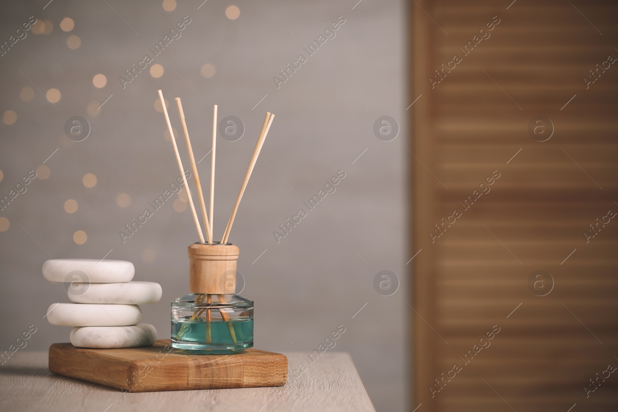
- How much distance lies between the white flat pebble at x=94, y=314 and the spot at pixel x=126, y=322, point to point in m?
- 0.031m
- Please determine how far apart the reed stick at x=181, y=169 and the wooden serving board at x=168, y=368 are. Measure in m.
- 0.183m
- Camera distance of the wooden serving board in m?
- 0.702m
- How far is it from the wooden diffuser cap at x=213, y=268 over to the bundle of reed sticks at x=201, y=197 in m?
- 0.071m
- Let me know the depth of the wooden diffuser cap. Measure in m.
- 0.745m
- does the reed stick at x=181, y=169 exceed 0.5m in distance from the camera
- Yes
- Between the spot at pixel x=224, y=319 and the reed diffuser at x=211, y=266, what's the distance in m?
- 0.049m
